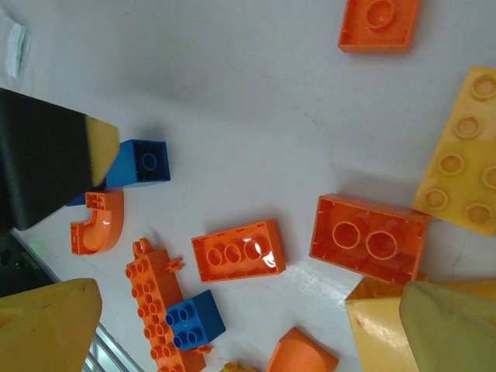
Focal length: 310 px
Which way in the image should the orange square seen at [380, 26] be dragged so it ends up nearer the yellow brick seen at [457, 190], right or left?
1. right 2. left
1
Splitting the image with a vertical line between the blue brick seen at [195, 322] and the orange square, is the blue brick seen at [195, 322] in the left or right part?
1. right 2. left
2
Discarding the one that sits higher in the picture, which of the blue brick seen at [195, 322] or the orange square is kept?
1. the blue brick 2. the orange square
1
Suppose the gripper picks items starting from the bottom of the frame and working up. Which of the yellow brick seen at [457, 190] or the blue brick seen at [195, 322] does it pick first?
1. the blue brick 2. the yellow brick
1
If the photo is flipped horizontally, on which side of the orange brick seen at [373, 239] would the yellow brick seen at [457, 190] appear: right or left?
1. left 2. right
1
